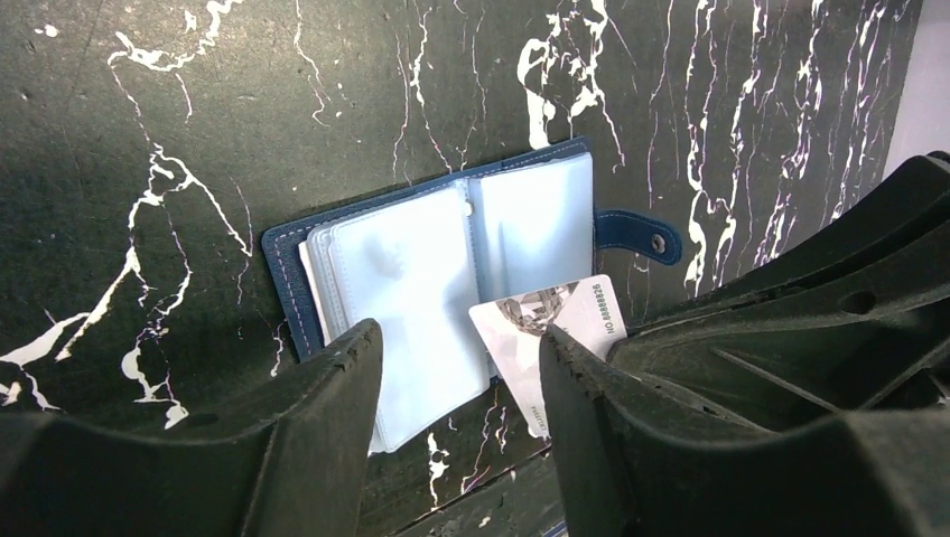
Would moving the gripper left in the camera's view bring it closer to the pale credit card at (575, 304)?

no

To extend this photo's scene beyond the pale credit card at (575, 304), continuing away from the gripper, should I add canvas on the right or left edge?

right

